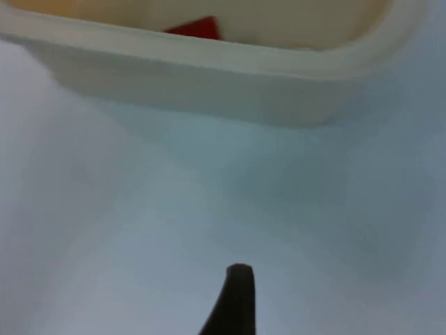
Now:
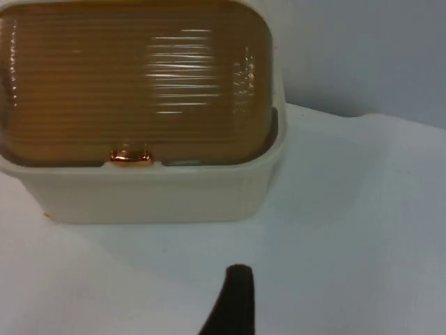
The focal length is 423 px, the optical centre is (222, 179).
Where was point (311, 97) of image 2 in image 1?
out of view
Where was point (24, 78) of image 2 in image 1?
out of view
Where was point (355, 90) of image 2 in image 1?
out of view
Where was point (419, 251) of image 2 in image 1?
out of view
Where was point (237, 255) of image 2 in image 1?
[294, 141]
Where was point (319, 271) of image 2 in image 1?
[405, 164]
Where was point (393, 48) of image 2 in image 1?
out of view
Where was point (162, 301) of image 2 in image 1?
[199, 201]
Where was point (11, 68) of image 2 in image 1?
out of view
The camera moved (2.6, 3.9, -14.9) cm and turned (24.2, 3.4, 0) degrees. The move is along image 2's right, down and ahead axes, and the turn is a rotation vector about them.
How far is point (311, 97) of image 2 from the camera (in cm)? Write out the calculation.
Match in image 1: out of view, so can't triangulate
Depth by eye ≈ 72.7 cm
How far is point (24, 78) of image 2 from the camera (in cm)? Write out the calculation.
Match in image 1: out of view, so can't triangulate
Depth by eye ≈ 42.7 cm
